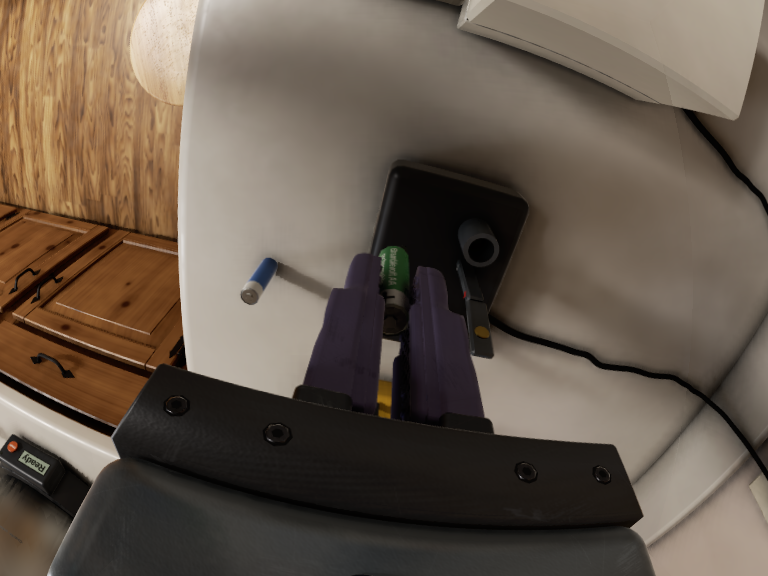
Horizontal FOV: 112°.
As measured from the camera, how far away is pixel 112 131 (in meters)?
1.096

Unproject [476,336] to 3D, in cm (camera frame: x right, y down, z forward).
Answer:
(4.6, 2.4, 19.0)

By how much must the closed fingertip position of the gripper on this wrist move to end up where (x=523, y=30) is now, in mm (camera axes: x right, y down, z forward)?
(67, -131, 7)

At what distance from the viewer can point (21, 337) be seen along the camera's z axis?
63.6 cm

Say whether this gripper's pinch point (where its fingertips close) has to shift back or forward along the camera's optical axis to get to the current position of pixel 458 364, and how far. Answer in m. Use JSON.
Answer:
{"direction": "back", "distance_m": 0.054}

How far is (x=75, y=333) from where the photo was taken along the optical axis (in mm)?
712

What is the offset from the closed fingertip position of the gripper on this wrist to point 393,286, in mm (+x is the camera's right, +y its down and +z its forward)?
(0, -2, -11)

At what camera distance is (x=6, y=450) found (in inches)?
18.57

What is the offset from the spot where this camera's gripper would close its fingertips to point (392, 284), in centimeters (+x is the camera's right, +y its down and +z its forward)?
(0.0, -0.3, -1.0)

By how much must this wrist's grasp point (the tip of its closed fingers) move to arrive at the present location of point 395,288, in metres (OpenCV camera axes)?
(0.001, -0.001, -0.012)

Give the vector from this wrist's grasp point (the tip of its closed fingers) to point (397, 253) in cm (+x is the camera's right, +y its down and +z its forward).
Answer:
(0.3, -1.6, 1.4)

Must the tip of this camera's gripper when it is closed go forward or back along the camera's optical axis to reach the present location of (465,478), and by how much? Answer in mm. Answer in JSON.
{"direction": "back", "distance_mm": 95}

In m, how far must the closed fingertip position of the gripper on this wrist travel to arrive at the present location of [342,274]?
0.156

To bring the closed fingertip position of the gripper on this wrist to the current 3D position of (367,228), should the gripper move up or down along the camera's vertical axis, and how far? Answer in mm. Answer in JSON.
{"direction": "up", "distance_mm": 45}

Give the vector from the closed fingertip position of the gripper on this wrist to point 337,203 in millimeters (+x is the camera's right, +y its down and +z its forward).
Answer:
(-36, -62, 123)

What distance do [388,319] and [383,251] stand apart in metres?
0.047

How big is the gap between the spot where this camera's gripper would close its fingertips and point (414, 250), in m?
0.105

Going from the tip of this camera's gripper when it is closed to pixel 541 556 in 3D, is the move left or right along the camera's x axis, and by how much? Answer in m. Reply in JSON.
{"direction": "right", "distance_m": 0.021}
